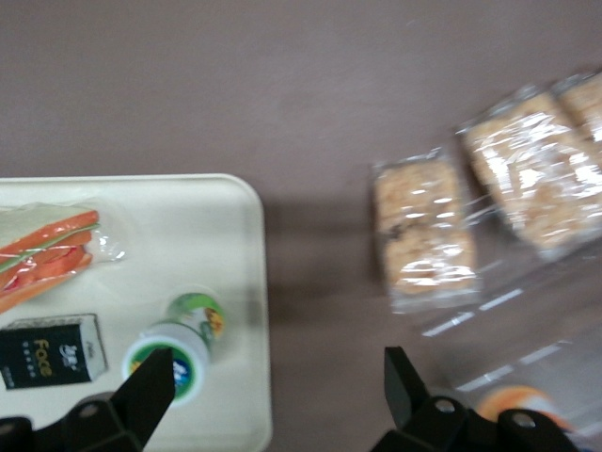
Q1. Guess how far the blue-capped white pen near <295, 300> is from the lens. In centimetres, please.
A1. Not in this picture.

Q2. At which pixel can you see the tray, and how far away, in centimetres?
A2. <141, 217>, 30.5 cm

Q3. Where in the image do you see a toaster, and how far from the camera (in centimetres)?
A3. Not in this picture.

